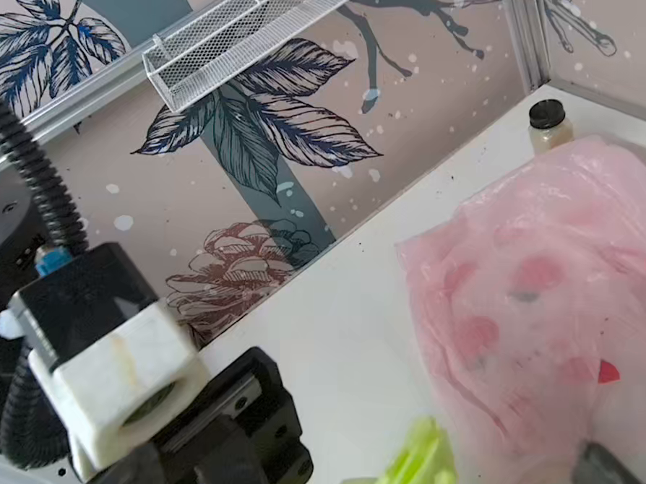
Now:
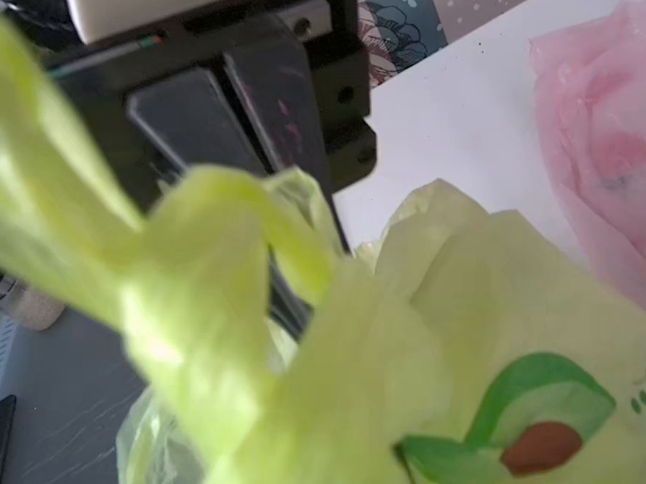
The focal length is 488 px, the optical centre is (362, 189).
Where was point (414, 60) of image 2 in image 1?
[308, 258]
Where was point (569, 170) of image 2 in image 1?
[439, 356]
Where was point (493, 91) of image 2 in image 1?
[374, 287]
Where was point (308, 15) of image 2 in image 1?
moved
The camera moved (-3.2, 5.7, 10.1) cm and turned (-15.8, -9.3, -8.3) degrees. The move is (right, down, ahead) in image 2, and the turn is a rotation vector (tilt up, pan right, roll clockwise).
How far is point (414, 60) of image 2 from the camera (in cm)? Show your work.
Same point in image 1: (308, 258)
Lens distortion: small, but non-square pixels can throw off triangulation
Estimated depth ~ 75.5 cm
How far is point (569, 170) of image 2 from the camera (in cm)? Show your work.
Same point in image 1: (439, 356)
Lens distortion: small, but non-square pixels can throw off triangulation
Estimated depth ~ 46.3 cm
